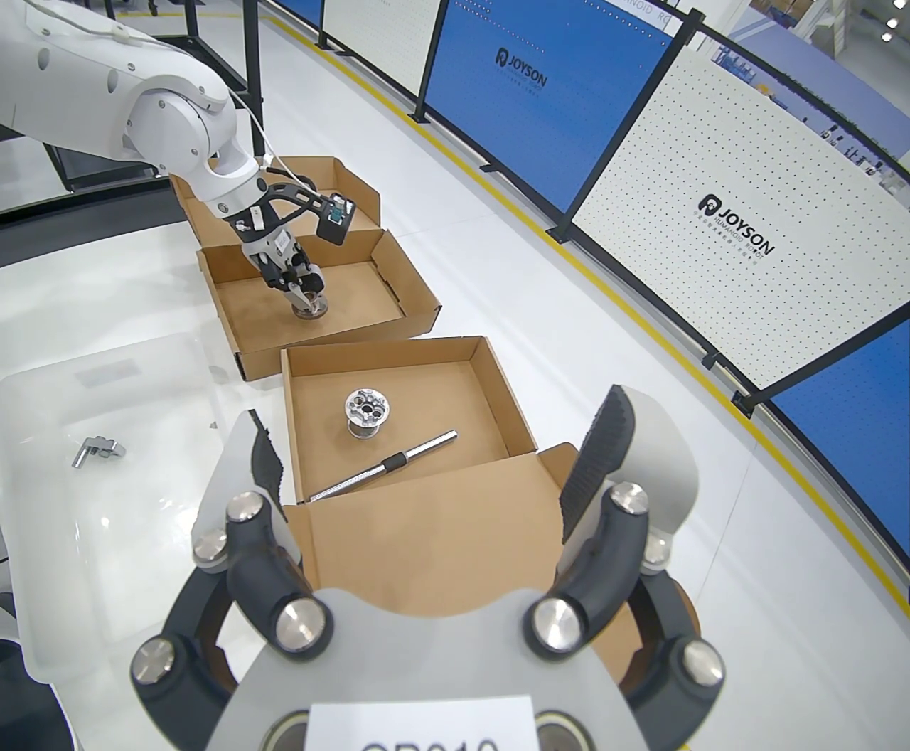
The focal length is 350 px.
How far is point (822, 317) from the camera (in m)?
1.332
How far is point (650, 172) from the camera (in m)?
1.562
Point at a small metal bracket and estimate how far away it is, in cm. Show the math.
Pixel: (98, 449)
Edge pixels: (76, 454), (119, 443)
Apparent size = √((119 − 76)² + (454 − 443)²) = 44 px
Actual size ≈ 4.6 cm
Distance from the camera = focal length × actual size / apparent size = 350 × 4.6 / 44 = 36.6 cm
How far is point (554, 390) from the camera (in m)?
1.158
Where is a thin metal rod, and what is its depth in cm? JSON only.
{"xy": [387, 464], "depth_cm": 45.3}
